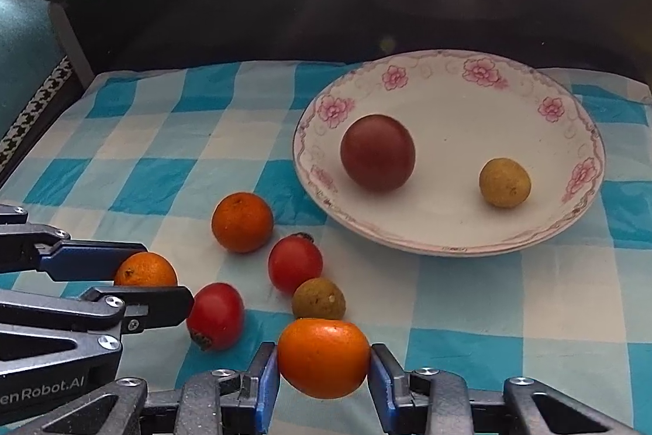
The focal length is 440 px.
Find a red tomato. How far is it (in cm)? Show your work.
Pixel: (215, 316)
Opposite edges: (206, 350), (229, 284)
Size in the image = √((229 − 206)² + (350 − 284)²) = 70 px
Real size ≈ 3.4 cm
Depth = focal length × real size ÷ size in the image = 440 × 3.4 ÷ 70 = 21.4 cm
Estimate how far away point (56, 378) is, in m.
0.095
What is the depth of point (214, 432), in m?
0.070
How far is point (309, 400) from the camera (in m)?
0.188
